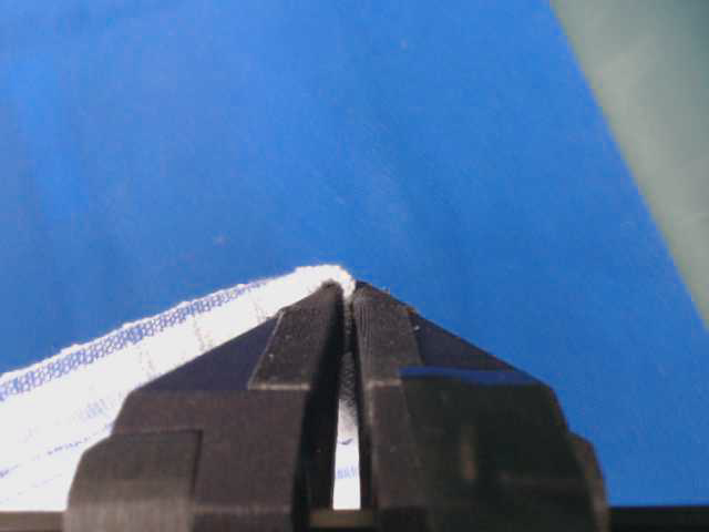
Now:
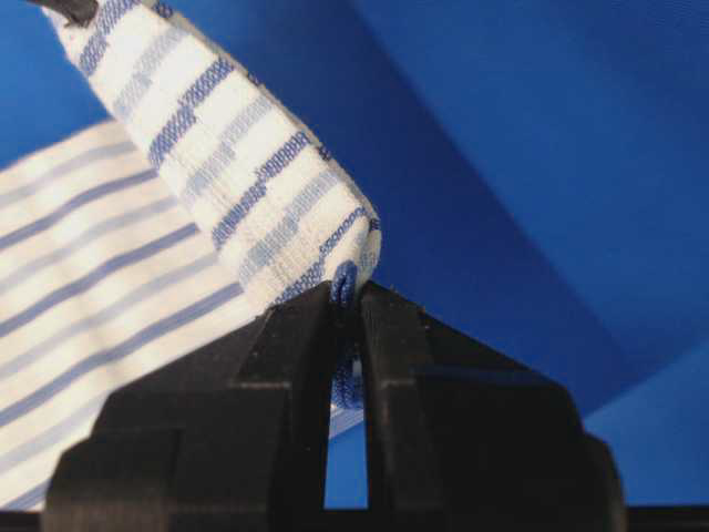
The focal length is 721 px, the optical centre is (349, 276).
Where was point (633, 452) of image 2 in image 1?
out of view
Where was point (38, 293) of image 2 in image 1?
out of view
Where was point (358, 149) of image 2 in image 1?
hidden
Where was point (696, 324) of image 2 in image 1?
out of view
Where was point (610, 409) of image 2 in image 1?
out of view
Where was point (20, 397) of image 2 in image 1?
out of view
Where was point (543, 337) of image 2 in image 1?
out of view
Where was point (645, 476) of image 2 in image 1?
out of view
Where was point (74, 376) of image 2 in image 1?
out of view
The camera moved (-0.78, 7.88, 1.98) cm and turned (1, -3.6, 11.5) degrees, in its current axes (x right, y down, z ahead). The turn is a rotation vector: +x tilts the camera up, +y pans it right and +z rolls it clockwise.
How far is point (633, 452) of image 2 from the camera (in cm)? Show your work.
In image 1: out of view, so can't triangulate
Depth by eye: about 21.7 cm
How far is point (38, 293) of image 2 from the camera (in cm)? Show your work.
In image 1: out of view, so can't triangulate
Depth by eye: about 24.5 cm
